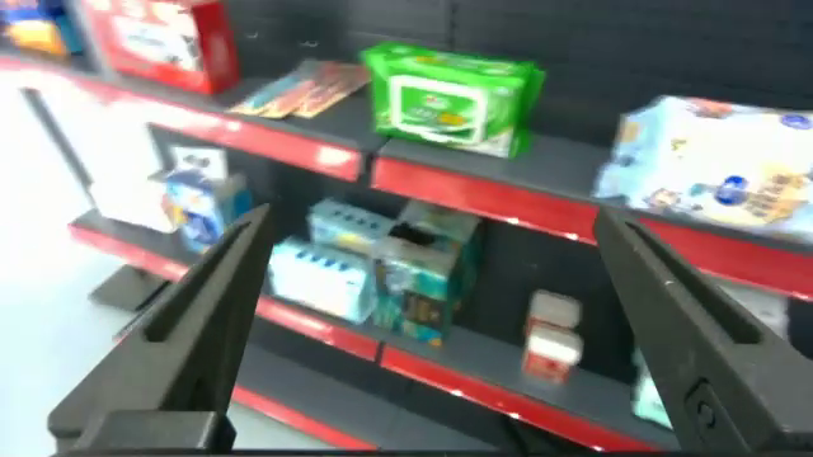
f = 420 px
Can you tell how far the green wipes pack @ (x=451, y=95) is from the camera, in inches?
18.4in
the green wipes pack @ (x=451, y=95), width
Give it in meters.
0.106m
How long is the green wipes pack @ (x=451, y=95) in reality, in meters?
0.189m
